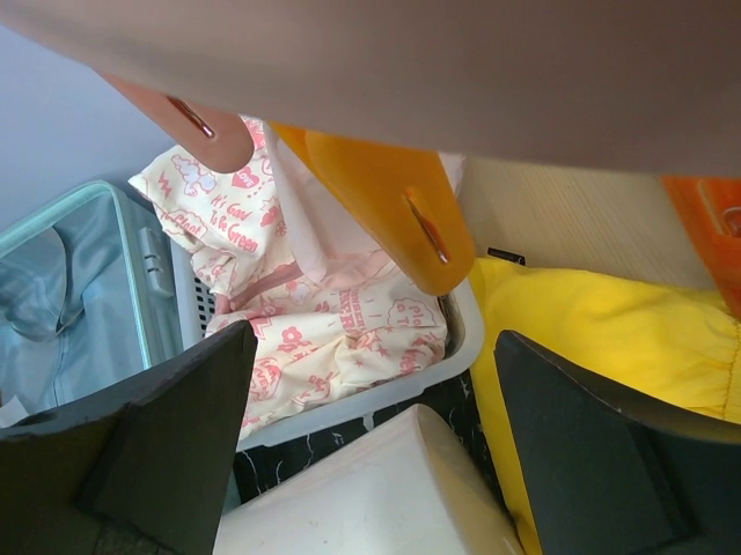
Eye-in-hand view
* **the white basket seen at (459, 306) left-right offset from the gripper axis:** right 69 mm
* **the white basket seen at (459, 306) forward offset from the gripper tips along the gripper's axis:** 135 mm
